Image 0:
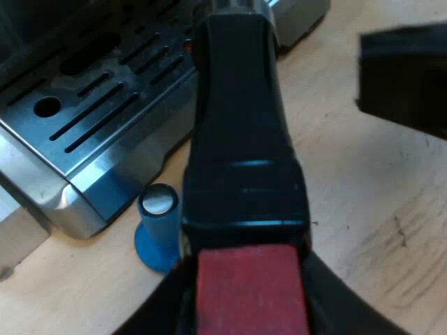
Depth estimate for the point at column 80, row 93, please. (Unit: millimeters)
308mm

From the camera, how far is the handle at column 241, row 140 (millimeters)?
93mm

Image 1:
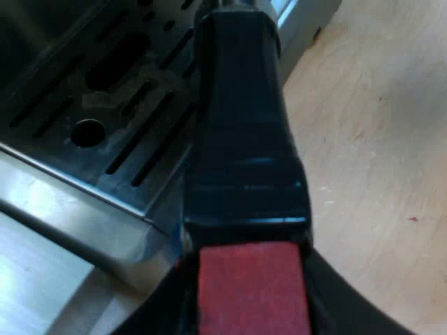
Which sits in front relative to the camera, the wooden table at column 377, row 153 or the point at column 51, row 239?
The point at column 51, row 239

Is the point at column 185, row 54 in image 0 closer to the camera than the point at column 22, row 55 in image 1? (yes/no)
No

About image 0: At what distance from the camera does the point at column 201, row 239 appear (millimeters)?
81mm

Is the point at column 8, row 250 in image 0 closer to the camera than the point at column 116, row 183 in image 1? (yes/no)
No

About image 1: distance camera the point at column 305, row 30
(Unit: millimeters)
312mm

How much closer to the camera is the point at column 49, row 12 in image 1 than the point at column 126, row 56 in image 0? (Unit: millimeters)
75mm

